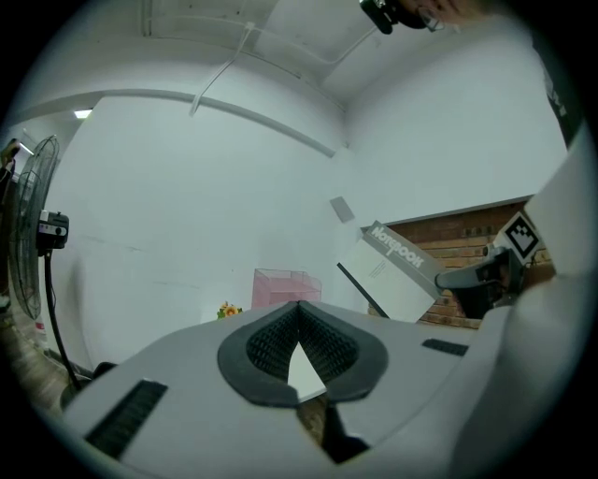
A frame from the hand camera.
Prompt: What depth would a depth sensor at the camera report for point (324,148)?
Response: Around 1125 millimeters

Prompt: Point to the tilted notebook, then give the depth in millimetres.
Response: (391,276), 238 millimeters

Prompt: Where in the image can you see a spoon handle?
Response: No spoon handle in view

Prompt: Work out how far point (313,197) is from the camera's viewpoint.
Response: Around 1052 millimeters

